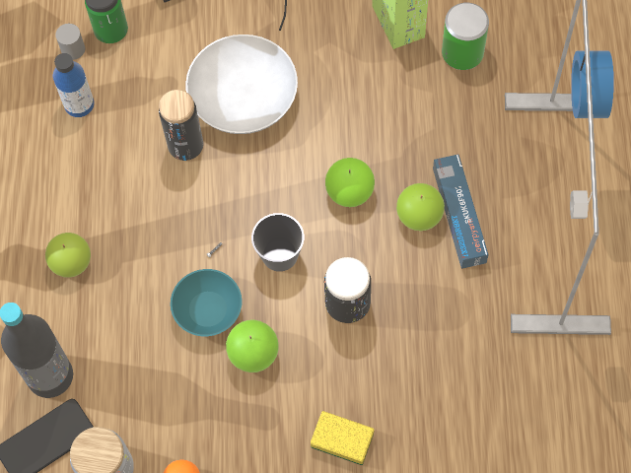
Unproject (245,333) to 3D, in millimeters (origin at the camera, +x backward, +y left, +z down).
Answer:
(-2327, 111, 152)

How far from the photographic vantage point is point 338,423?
2318 millimetres

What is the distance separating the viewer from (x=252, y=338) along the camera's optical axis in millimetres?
2322

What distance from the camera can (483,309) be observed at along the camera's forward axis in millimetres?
2413

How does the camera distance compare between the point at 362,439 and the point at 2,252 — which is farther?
the point at 2,252

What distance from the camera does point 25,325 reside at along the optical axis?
2.145m

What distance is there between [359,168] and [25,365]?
2.066 feet

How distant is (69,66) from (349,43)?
0.500 metres

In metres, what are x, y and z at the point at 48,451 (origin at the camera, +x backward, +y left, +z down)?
(-2.330, 0.419, 0.339)

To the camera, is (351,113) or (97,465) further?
(351,113)

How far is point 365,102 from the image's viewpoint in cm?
256.4

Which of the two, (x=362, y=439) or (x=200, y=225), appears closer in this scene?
(x=362, y=439)

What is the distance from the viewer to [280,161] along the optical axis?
252.5 cm

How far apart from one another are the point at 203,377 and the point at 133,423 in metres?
0.132

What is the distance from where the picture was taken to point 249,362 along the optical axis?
2322 mm

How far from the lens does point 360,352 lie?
7.842ft

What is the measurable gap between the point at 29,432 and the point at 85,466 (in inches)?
6.51

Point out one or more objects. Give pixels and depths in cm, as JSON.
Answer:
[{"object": "sponge", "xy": [342, 438], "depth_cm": 230.9}, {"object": "nut", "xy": [579, 204], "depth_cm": 212.1}]
